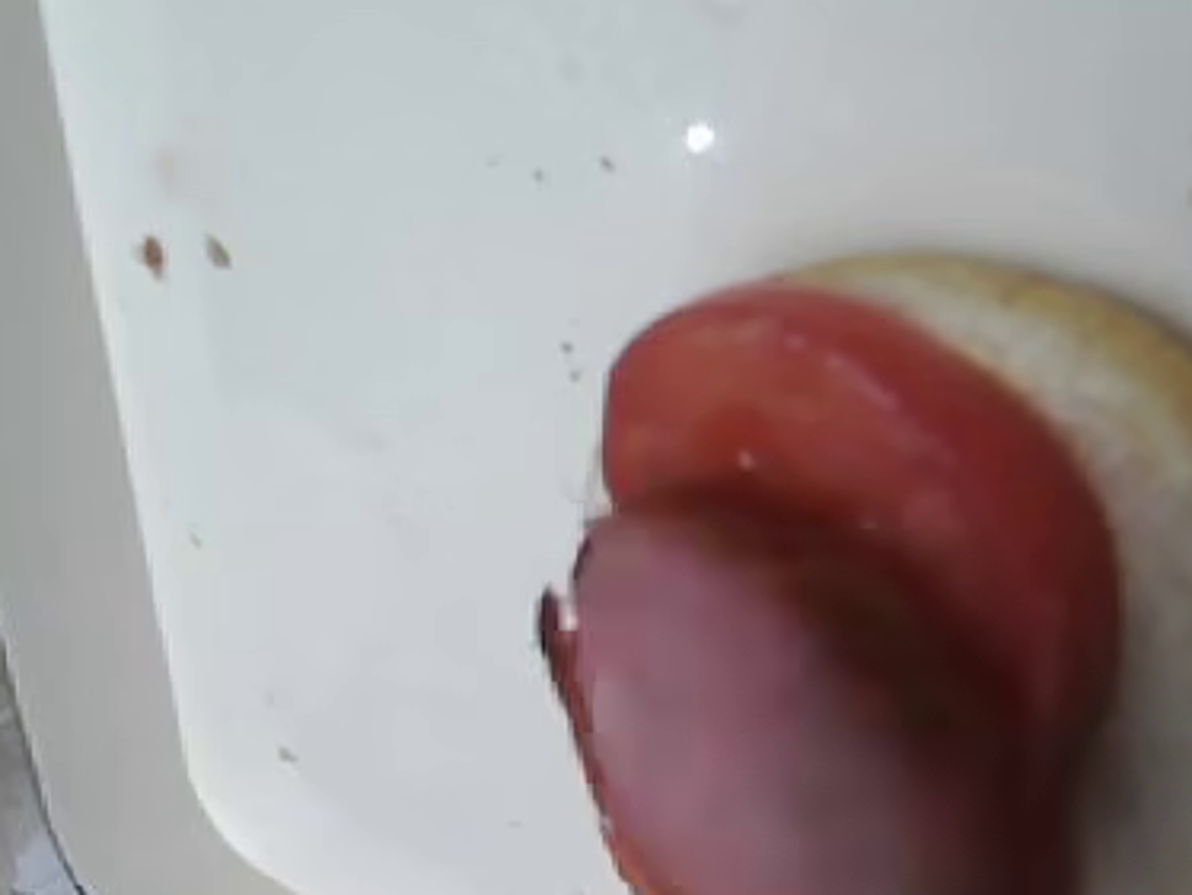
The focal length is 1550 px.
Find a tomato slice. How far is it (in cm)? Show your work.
Pixel: (801, 396)
Opposite edges: (641, 335), (1116, 640)
Apparent span = √((1116 - 641)² + (640 - 335)²) = 564 px
True span ≈ 5.2 cm
Depth = focal length × true span / apparent span = 1550 × 5.2 / 564 = 14.3 cm
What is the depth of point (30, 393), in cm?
24.2
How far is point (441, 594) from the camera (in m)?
0.223
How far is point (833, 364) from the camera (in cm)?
13.4
